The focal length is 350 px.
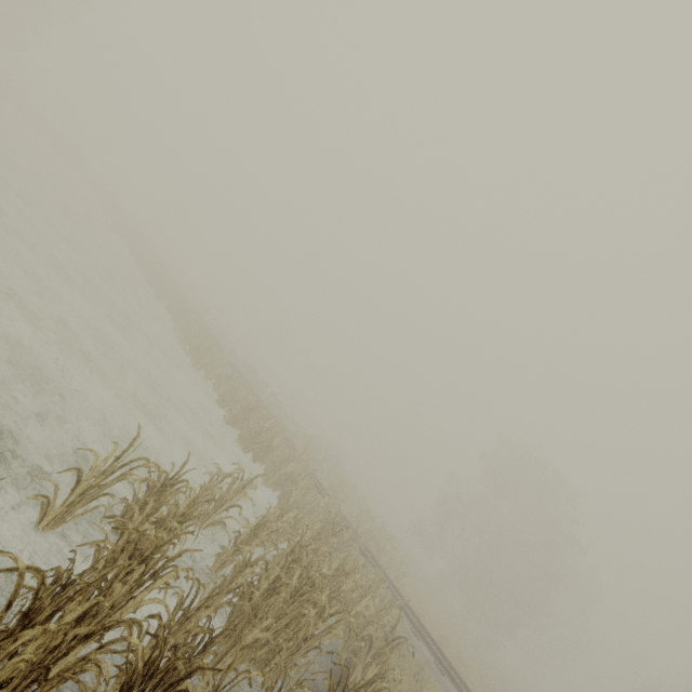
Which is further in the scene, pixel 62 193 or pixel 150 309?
pixel 62 193

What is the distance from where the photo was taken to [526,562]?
3403 cm

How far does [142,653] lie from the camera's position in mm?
2436

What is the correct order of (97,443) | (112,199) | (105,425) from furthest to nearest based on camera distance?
(112,199) → (105,425) → (97,443)

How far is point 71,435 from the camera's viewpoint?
668 centimetres

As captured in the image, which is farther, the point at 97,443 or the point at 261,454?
the point at 261,454

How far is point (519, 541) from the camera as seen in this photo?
33531 mm

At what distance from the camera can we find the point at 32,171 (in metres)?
23.4

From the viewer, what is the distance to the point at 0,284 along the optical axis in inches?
353

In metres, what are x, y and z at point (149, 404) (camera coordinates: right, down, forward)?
(-6.20, 1.86, 10.94)

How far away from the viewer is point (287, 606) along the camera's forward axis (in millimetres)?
5613

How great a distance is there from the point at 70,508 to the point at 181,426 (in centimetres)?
753

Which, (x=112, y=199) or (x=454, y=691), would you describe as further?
(x=112, y=199)

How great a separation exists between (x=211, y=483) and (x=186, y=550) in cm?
374

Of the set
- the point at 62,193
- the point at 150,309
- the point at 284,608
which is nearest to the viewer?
the point at 284,608

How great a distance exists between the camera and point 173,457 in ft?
31.1
